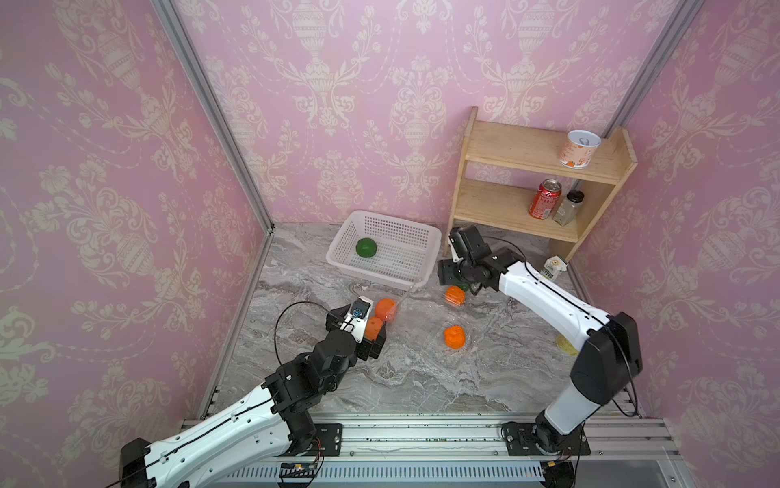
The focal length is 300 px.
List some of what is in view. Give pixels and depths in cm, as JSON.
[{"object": "red soda can", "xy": [543, 201], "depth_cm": 88.5}, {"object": "glass jar black lid", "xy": [566, 215], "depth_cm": 89.8}, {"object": "white orange paper cup", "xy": [578, 152], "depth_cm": 72.4}, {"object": "wooden two-tier shelf", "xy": [536, 152], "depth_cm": 80.2}]
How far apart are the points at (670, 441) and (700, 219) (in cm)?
55.6
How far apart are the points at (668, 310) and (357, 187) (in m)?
0.992
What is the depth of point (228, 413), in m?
0.486
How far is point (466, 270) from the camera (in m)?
0.691
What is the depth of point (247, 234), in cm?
112.5
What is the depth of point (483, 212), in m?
0.972
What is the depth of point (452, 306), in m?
0.947
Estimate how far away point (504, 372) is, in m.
0.863
